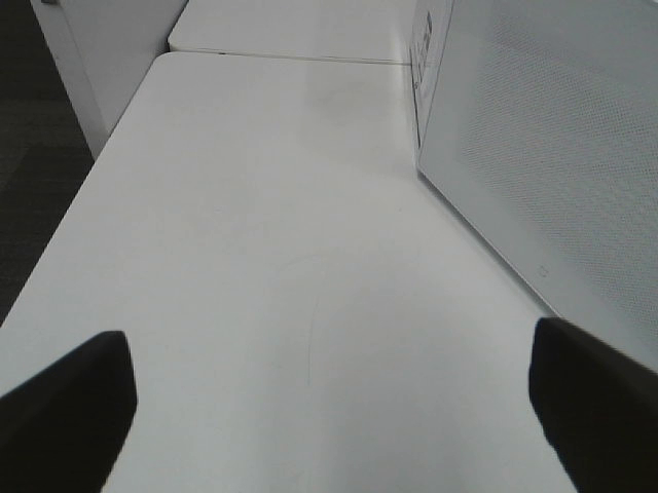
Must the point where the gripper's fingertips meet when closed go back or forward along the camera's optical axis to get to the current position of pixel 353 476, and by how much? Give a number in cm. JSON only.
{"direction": "forward", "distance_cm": 20.8}

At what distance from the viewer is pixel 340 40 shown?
713 millimetres

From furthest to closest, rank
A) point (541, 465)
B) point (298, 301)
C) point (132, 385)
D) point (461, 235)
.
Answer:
point (461, 235)
point (298, 301)
point (541, 465)
point (132, 385)

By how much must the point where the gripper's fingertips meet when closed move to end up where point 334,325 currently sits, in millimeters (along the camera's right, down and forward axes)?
(6, 49, 284)

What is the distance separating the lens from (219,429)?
34.8 centimetres

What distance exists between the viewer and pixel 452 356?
38.8 centimetres

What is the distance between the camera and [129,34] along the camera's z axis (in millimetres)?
592

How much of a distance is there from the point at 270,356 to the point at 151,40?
467 mm

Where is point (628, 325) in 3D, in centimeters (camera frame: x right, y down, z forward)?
(20.6, 6.9, 35.0)

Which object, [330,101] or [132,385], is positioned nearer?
[132,385]

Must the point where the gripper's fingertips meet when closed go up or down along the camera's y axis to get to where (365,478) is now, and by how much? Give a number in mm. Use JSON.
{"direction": "down", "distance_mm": 132}

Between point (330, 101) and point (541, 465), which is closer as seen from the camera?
point (541, 465)

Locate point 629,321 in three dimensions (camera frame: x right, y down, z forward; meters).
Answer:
(0.206, 0.067, 0.348)

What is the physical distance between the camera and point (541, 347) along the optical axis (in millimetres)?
115

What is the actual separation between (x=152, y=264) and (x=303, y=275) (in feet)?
0.433

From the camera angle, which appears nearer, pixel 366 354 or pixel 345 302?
pixel 366 354

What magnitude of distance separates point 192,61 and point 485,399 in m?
0.540

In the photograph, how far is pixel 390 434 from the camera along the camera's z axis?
34.7 cm

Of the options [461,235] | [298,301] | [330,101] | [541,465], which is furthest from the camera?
[330,101]

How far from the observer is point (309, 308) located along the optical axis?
41.5 centimetres

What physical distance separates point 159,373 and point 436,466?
0.204 m

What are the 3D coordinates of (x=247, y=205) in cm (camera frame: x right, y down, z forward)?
(-7.8, -1.8, 49.3)

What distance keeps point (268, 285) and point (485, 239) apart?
203mm

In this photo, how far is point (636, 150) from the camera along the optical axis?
0.304m

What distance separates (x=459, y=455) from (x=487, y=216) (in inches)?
8.08

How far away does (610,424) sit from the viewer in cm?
9.2

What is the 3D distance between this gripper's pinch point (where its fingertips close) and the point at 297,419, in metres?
0.256
